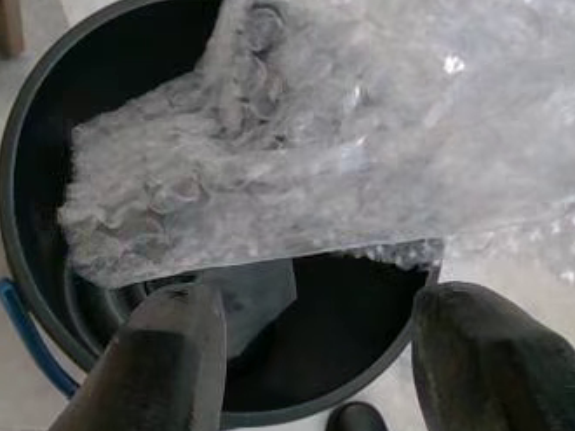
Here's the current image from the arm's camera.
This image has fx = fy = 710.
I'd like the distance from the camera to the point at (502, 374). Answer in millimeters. 71 millimeters
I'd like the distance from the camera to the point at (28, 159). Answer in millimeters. 431 millimeters
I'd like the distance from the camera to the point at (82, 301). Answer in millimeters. 660 millimeters
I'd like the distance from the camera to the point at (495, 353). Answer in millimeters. 74 millimeters
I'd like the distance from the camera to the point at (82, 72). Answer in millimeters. 461 millimeters
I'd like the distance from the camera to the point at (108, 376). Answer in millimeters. 68 millimeters
